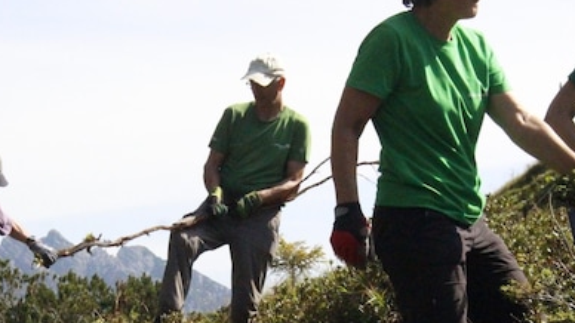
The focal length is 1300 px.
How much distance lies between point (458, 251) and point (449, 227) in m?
0.09

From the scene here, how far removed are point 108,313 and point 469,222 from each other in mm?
5482

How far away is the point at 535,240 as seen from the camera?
6.57 meters

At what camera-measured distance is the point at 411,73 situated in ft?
15.1

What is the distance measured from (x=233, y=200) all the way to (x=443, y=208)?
4.43 metres

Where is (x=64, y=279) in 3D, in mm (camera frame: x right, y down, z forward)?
(-2394, 1265, 13791)

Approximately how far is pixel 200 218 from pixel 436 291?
4.45 metres

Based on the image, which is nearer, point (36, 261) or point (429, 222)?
point (429, 222)

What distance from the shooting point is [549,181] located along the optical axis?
6.64 metres

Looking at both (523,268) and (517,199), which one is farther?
(517,199)

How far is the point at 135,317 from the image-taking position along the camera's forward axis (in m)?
9.10

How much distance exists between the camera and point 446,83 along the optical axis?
4724 mm

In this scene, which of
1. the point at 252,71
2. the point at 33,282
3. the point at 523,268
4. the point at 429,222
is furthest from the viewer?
the point at 33,282

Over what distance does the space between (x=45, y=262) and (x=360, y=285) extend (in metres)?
2.50

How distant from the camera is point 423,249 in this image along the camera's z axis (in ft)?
14.9

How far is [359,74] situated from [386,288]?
3049 millimetres

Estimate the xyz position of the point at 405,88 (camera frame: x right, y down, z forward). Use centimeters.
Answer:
(41, -26, 462)

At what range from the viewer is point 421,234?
4559mm

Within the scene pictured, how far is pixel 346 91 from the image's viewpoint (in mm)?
4606

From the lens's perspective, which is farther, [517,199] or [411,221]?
[517,199]

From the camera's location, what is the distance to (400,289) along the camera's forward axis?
15.2ft

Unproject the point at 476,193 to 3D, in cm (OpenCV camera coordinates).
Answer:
(68, 12, 477)

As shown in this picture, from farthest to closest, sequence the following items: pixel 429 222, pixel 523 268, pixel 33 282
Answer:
pixel 33 282 → pixel 523 268 → pixel 429 222
